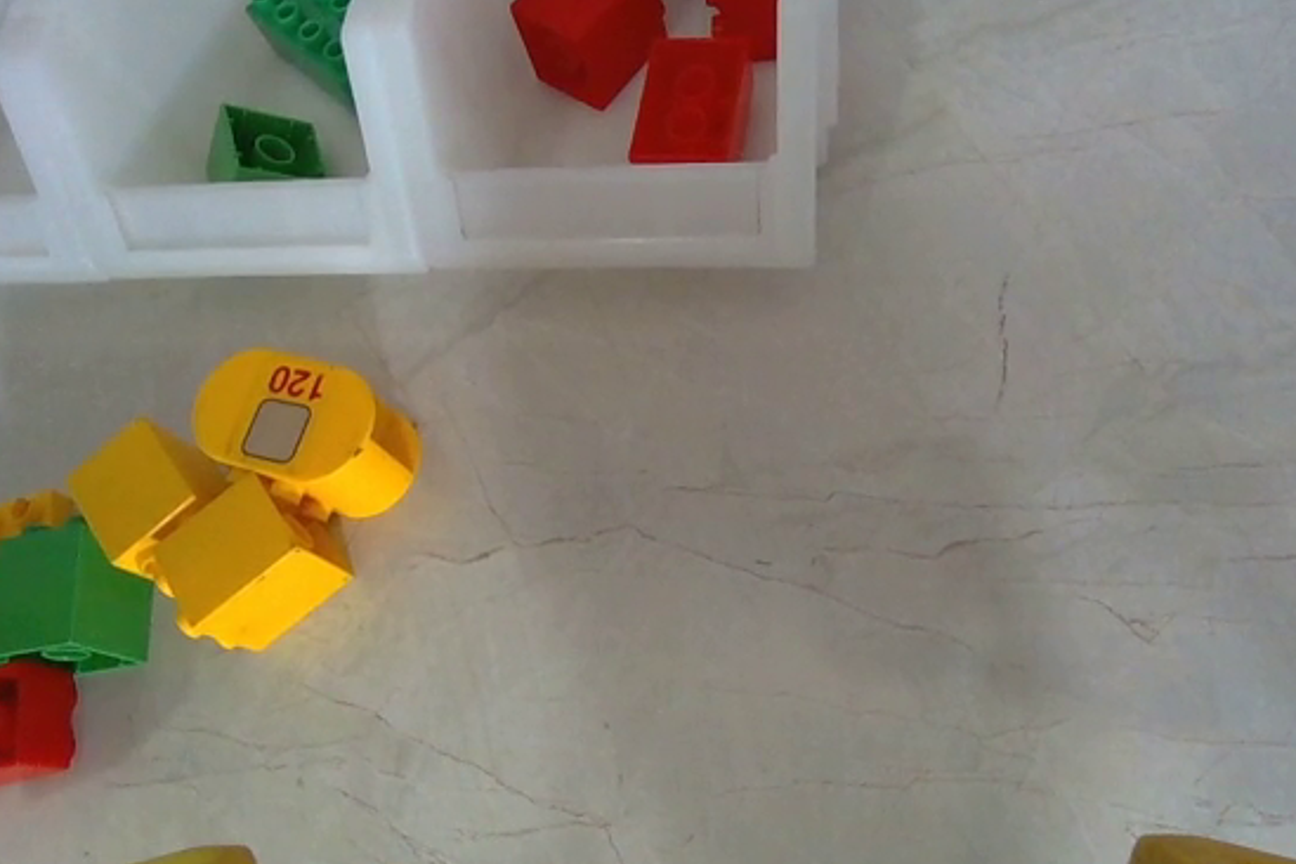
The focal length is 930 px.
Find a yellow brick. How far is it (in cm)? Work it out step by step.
Pixel: (249, 565)
Endpoints: (180, 623), (304, 520)
Size in the image = sqrt((304 - 180)^2 + (623 - 520)^2) = 161 px
True size: about 4.4 cm
Depth = focal length * true size / size in the image = 930 * 4.4 / 161 = 25.4 cm
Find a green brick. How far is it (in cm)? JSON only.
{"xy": [60, 605], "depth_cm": 27.2}
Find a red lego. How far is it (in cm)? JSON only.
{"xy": [3, 723], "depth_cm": 27.5}
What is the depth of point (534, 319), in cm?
30.9
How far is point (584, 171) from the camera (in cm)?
26.5
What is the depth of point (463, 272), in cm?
32.0
